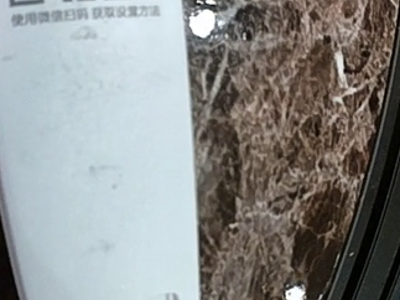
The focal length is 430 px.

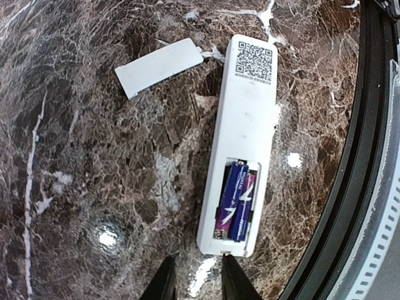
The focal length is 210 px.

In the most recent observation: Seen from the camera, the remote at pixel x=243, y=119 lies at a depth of 12.8 cm.
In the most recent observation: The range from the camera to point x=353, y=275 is 14.6 cm.
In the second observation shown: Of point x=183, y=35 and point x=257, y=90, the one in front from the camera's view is point x=257, y=90.
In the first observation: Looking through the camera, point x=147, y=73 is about 6.9 cm away.
